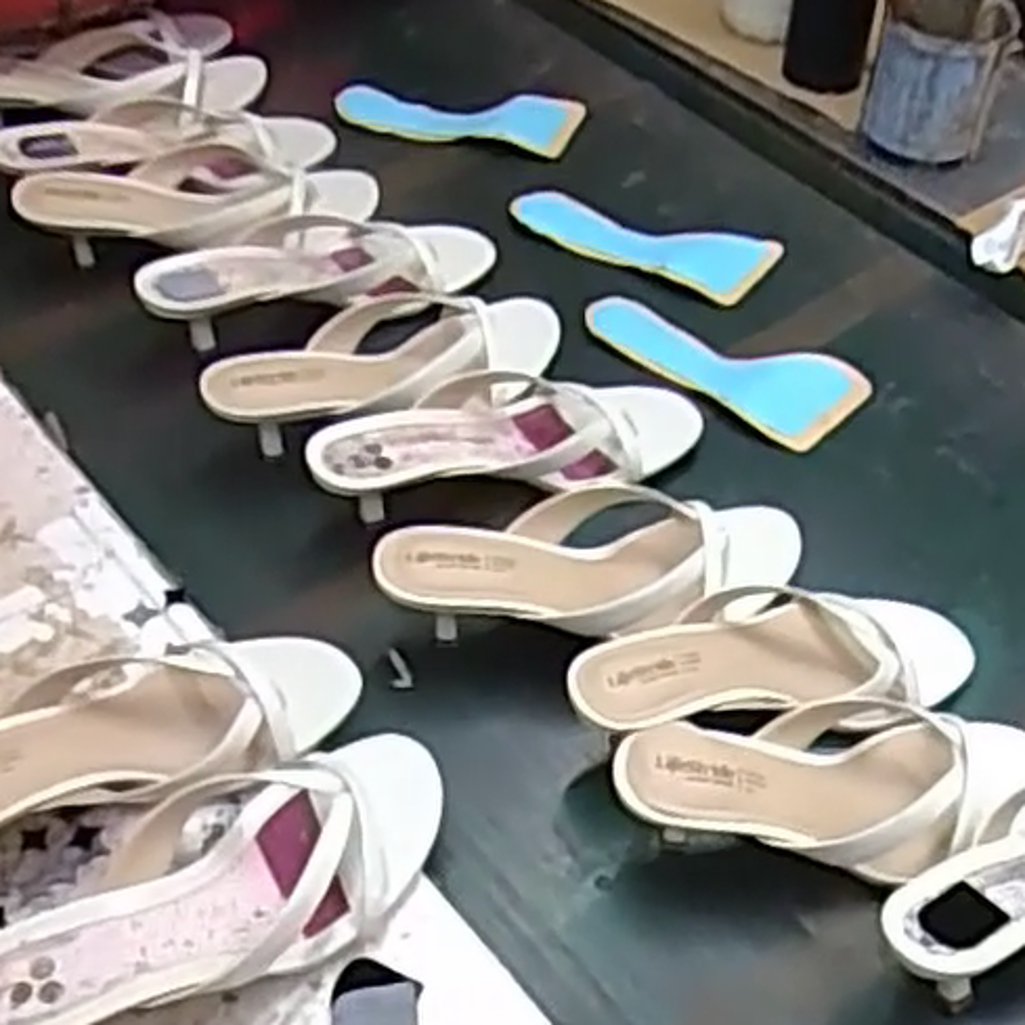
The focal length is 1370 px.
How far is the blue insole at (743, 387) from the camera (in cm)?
97.2
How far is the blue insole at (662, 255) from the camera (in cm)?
106.5
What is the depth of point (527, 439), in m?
0.829
